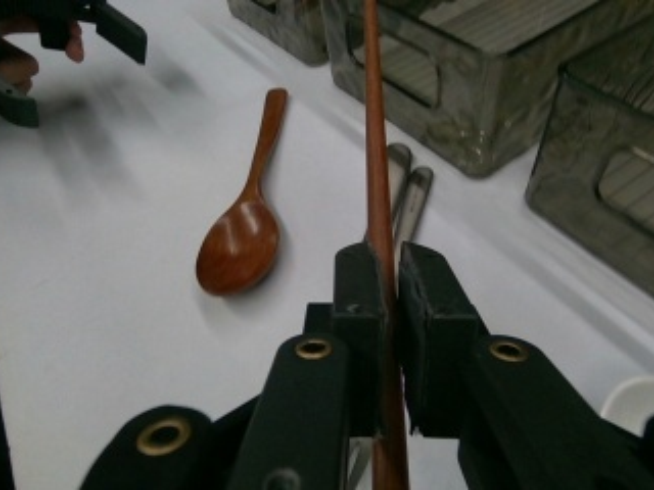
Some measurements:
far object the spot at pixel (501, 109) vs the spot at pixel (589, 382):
The spot at pixel (501, 109)
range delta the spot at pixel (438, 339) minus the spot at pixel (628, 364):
-0.104 metres
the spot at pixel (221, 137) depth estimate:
0.315 metres
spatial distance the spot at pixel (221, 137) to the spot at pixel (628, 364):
0.271 metres
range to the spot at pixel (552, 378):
0.060 metres
